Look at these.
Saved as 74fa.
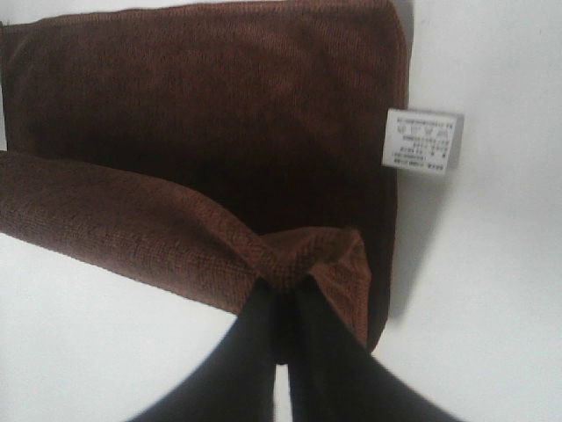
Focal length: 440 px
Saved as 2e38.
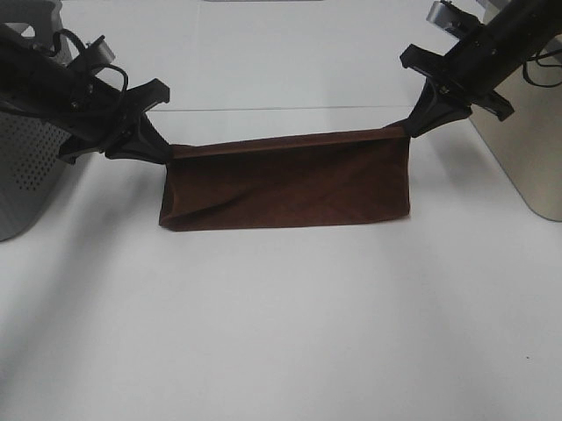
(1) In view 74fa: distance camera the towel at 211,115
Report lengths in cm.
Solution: approx. 25.1 cm
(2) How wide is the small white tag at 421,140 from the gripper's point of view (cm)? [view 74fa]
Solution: approx. 3.3 cm
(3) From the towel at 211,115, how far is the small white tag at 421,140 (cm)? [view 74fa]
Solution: approx. 11.7 cm
